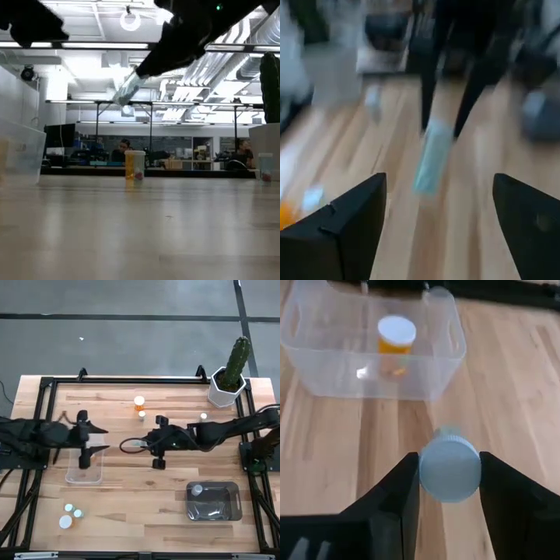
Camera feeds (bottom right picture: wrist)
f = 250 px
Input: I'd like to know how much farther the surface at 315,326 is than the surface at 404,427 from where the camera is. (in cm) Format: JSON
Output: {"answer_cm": 5.5}
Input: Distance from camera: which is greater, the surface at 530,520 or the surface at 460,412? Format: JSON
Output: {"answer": "surface at 460,412"}
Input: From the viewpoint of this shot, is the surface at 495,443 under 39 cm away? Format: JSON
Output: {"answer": true}
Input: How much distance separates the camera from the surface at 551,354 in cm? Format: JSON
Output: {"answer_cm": 43.0}
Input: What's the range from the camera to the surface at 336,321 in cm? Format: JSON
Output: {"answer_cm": 37.7}
